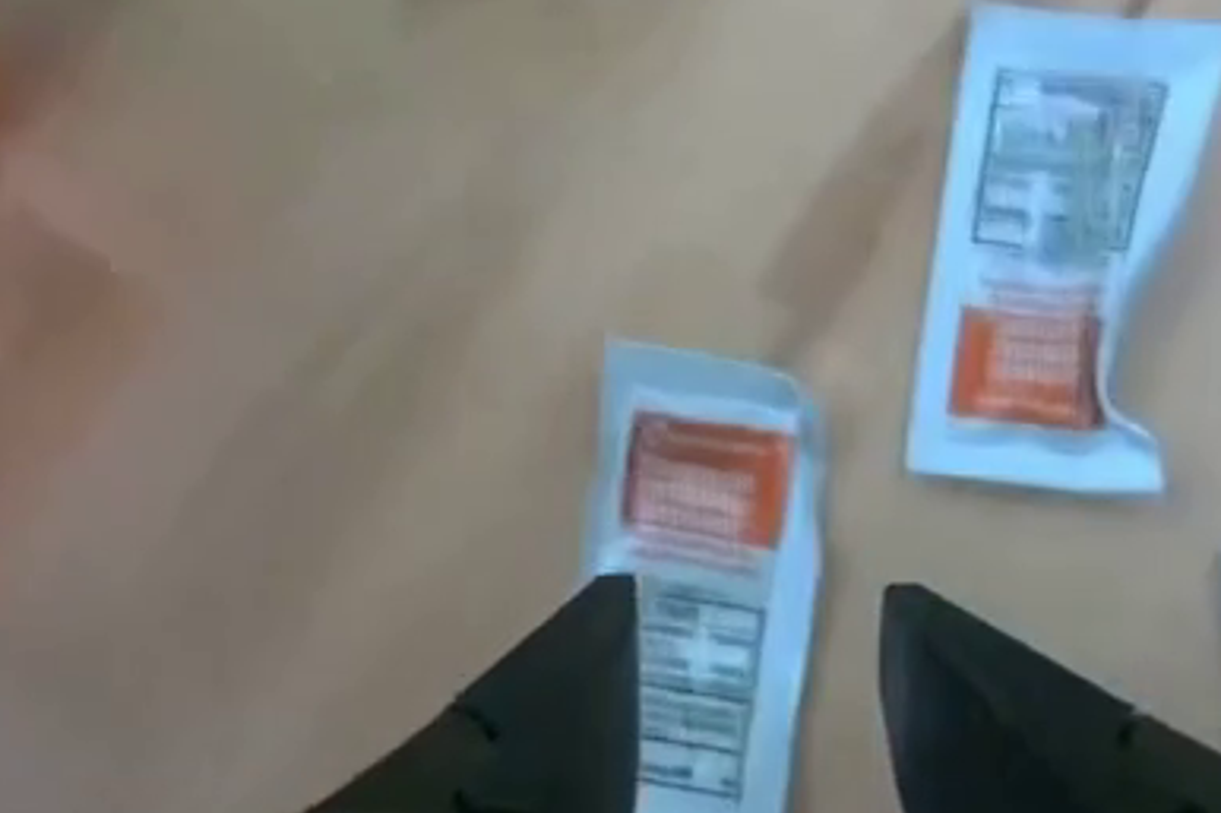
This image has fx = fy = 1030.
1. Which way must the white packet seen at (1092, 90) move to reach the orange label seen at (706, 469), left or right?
left
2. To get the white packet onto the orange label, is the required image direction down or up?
down
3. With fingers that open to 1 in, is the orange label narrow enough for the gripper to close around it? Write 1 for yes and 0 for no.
1
